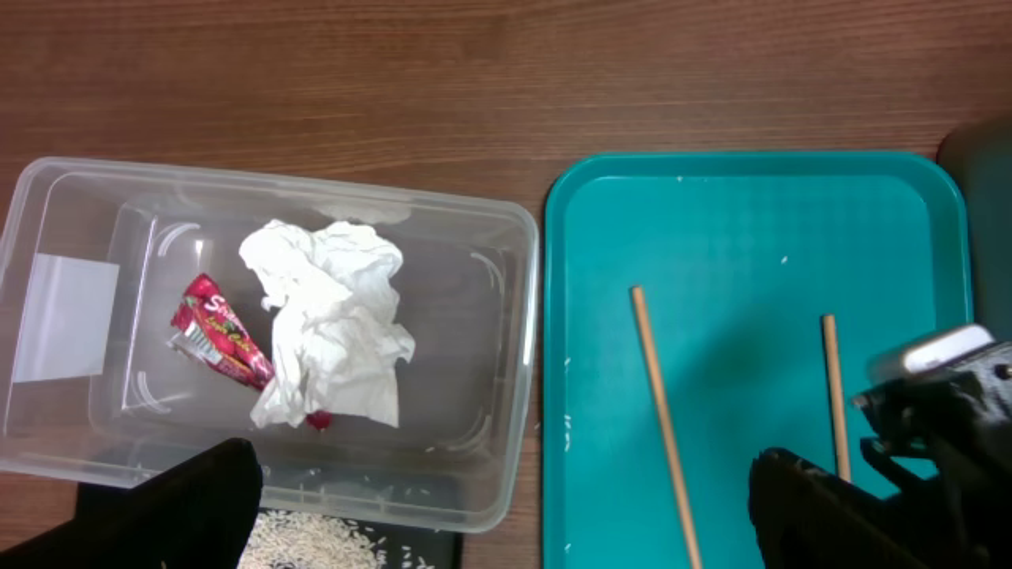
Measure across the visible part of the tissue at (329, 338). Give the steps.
Physical size ~ 12.7 cm
Opposite edges: (321, 229), (335, 412)
Size in the image = sqrt((335 - 321)**2 + (412 - 229)**2) = 184 px
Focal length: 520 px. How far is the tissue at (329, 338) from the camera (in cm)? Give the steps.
Distance = focal length * physical size / size in the image = 520 * 12.7 / 184 = 35.9 cm
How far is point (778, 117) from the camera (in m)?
0.397
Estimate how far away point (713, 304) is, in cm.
38.3
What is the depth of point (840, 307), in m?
0.379
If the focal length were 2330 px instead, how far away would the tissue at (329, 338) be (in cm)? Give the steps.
Distance = focal length * physical size / size in the image = 2330 * 12.7 / 184 = 160.8 cm
